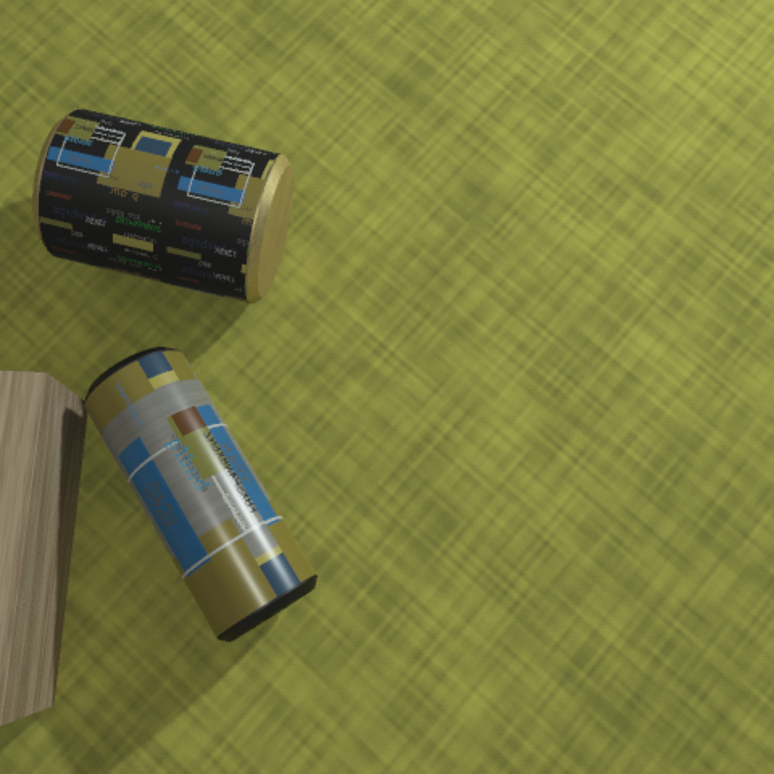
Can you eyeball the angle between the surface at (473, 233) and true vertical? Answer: 90 degrees
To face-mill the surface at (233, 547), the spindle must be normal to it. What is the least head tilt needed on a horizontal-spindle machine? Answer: 86 degrees
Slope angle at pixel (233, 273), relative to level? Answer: 60 degrees
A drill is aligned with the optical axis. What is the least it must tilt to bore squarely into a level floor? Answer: 14 degrees
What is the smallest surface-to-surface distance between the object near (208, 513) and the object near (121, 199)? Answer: 0.031 m
